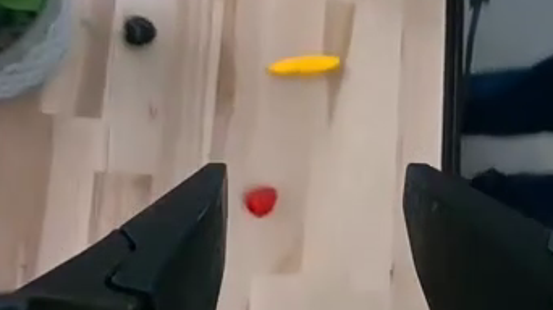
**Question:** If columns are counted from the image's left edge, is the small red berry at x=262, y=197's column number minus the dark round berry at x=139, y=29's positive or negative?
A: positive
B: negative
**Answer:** A

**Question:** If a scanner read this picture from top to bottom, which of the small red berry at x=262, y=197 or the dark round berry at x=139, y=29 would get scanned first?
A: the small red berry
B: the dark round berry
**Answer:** B

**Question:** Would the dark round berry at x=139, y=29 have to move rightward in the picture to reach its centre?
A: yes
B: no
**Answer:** A

